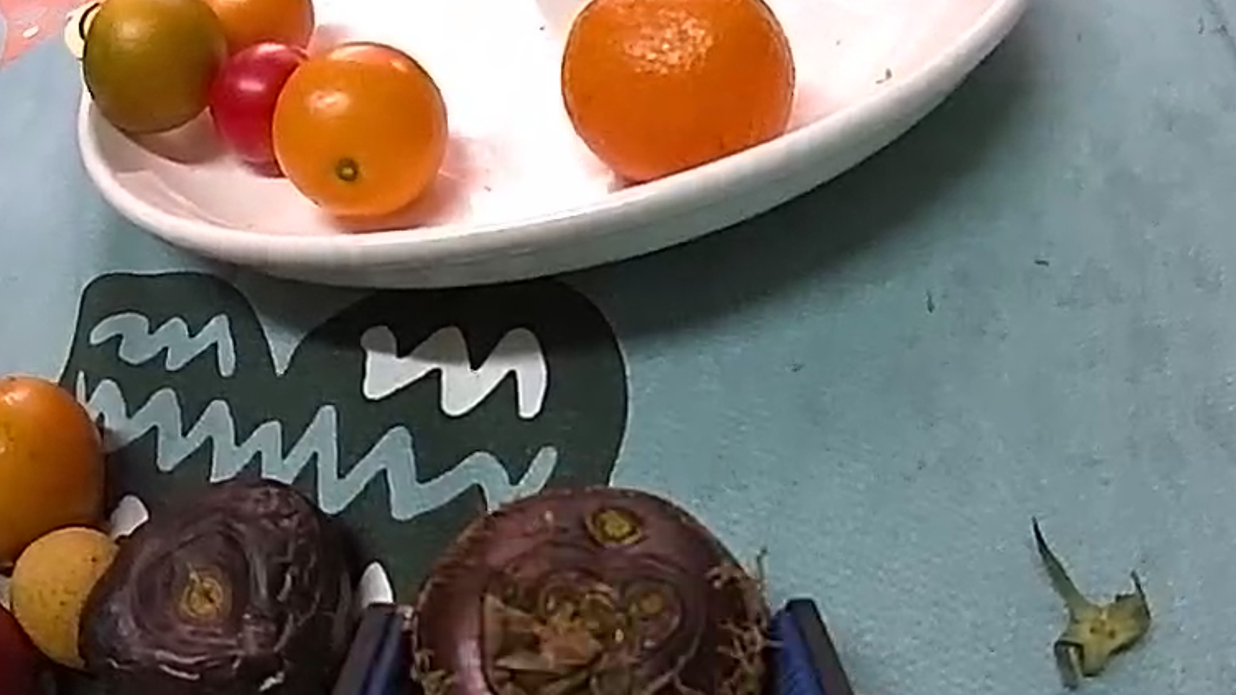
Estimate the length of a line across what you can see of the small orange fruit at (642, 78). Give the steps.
Real span ≈ 4.5 cm
Edges: (565, 104), (784, 31)
Span in the image = √((784 − 565)² + (104 − 31)²) = 231 px
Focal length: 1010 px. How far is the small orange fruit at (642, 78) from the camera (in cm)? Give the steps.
Depth = focal length × real span ÷ span in the image = 1010 × 4.5 ÷ 231 = 19.7 cm
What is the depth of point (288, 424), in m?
0.197
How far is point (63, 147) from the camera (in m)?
0.289
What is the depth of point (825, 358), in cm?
17.7
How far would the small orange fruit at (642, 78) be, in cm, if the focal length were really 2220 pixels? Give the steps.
Depth = focal length × real span ÷ span in the image = 2220 × 4.5 ÷ 231 = 43.2 cm
